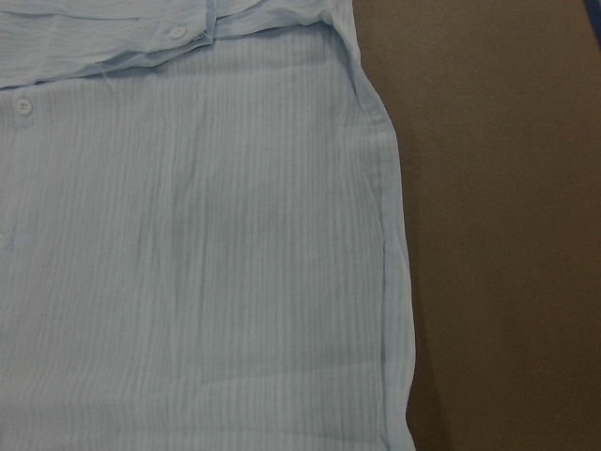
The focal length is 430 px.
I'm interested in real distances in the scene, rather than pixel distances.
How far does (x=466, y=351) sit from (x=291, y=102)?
199 mm

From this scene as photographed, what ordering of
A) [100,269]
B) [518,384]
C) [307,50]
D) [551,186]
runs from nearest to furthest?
[518,384] → [551,186] → [100,269] → [307,50]

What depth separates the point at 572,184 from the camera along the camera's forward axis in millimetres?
264

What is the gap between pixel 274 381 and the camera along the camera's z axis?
258 mm

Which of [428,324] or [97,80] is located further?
[97,80]

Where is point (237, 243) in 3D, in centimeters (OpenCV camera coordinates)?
(-4.3, 1.3, 28.7)

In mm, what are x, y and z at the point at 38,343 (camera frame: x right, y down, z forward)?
(-175, 79, 288)

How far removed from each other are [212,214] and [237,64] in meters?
0.118

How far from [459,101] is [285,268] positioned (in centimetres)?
16.1

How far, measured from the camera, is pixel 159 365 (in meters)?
0.271

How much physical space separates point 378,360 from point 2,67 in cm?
37.3

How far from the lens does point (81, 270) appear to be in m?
0.298

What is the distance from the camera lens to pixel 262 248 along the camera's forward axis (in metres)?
0.283

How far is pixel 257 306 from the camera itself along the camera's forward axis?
0.273 meters

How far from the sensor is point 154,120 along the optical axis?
323 mm

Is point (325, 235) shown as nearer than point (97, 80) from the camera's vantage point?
Yes

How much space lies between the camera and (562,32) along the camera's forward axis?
29.4 centimetres

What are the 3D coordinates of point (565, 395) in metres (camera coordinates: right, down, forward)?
(0.142, 0.092, 0.233)

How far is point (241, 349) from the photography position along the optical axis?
0.267 meters

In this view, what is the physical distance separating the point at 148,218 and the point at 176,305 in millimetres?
65

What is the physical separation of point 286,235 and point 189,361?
0.099 m

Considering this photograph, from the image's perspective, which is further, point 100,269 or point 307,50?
point 307,50

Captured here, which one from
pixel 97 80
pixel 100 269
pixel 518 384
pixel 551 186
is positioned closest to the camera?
pixel 518 384
